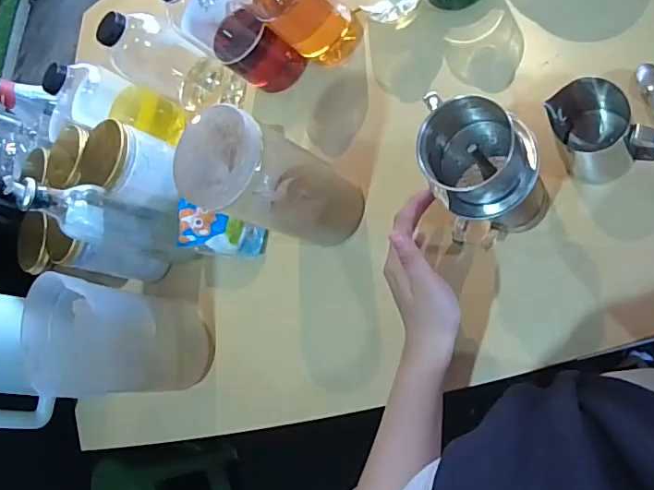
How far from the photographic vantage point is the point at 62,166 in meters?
0.697

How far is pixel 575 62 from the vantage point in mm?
525

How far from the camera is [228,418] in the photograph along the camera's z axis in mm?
688

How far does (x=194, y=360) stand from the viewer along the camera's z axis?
27.94 inches

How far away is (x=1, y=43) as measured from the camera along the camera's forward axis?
164.77 inches

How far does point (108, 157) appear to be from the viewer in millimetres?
630

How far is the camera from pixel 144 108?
2.527 feet
